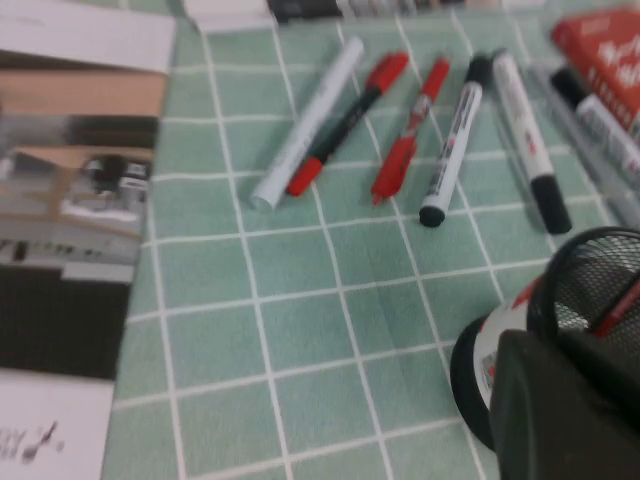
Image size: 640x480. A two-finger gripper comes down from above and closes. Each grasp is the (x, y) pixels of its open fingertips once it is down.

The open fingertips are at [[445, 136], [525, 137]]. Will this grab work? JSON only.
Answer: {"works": false, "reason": "too_narrow"}

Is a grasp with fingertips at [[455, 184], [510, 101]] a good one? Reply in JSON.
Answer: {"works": false, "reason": "too_narrow"}

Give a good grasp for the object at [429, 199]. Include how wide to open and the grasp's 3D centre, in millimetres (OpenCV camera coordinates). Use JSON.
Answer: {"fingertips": [[424, 135], [544, 138]], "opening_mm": 89, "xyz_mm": [115, -74, 407]}

